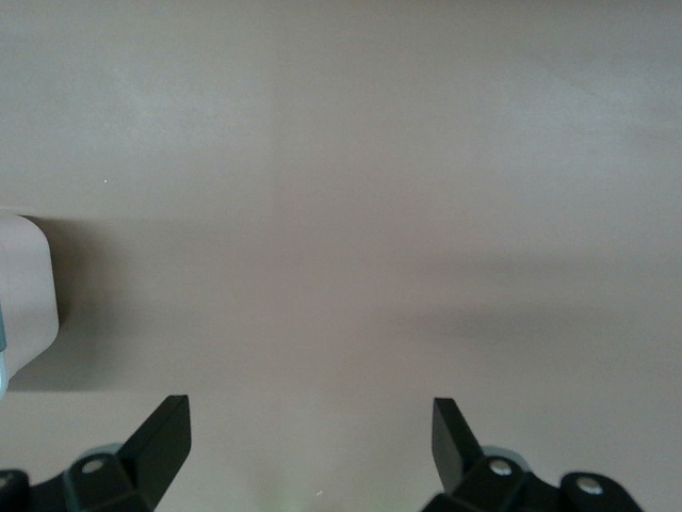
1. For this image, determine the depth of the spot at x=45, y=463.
62.8 centimetres
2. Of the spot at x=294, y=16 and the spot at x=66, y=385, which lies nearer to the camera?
The spot at x=294, y=16
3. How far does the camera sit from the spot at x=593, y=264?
56.9 centimetres
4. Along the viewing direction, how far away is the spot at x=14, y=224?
48.4 centimetres
